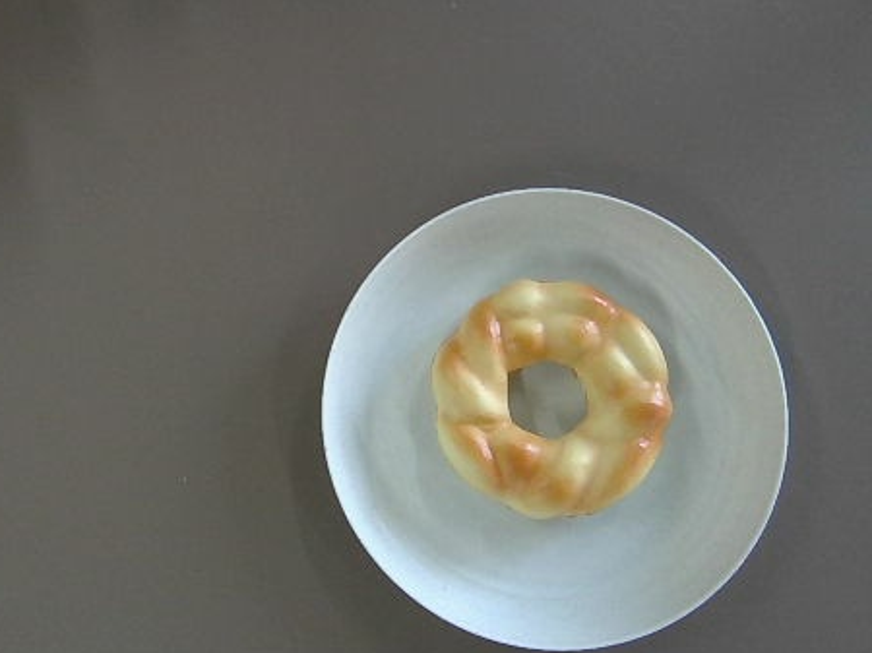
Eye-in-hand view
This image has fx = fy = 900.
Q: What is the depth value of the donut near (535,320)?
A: about 0.401m
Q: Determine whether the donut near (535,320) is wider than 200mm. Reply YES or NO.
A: NO
